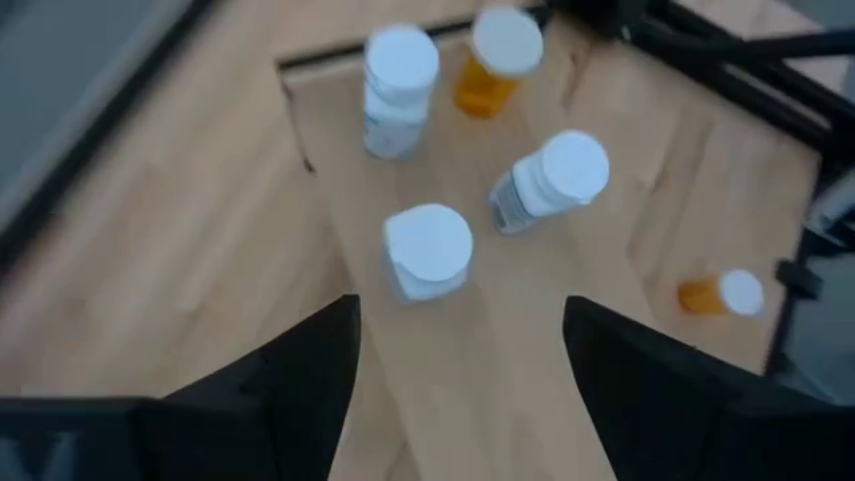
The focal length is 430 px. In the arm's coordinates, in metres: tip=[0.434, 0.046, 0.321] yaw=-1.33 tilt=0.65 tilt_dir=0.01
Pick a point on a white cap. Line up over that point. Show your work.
White cap: at (505, 32)
Spot straight below the gripper: (399, 349)
Error right in the image ≈ 0.054 m
Error up in the image ≈ 0.187 m
Image right, in the arm's axes = (cos(yaw), sin(yaw)) = (cos(-1.33), sin(-1.33)) = (0.238, -0.971)
Image up, in the arm's axes = (-sin(yaw), cos(yaw)) = (0.971, 0.238)
Move = error right × image right + error up × image up = 0.054 × (0.238, -0.971) + 0.187 × (0.971, 0.238) = (0.194, -0.008) m
Goal = tip + move = (0.434, 0.046) + (0.194, -0.008) = (0.628, 0.038) m
Length of the move = √(0.194² + (-0.008)²) = 0.194 m
Lined up already (within 0.02 m)? 0.194 ≥ 0.02, so no
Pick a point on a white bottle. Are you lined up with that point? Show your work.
White bottle: at (556, 179)
Spot straight below the gripper: (399, 349)
Error right in the image ≈ 0.073 m
Error up in the image ≈ 0.085 m
Image right, in the arm's axes = (cos(yaw), sin(yaw)) = (cos(-1.33), sin(-1.33)) = (0.238, -0.971)
Image up, in the arm's axes = (-sin(yaw), cos(yaw)) = (0.971, 0.238)
Move = error right × image right + error up × image up = 0.073 × (0.238, -0.971) + 0.085 × (0.971, 0.238) = (0.100, -0.051) m
Goal = tip + move = (0.434, 0.046) + (0.100, -0.051) = (0.534, -0.005) m
Length of the move = √(0.100² + (-0.051)²) = 0.112 m
Lined up (within 0.02 m)? 0.112 ≥ 0.02, so no
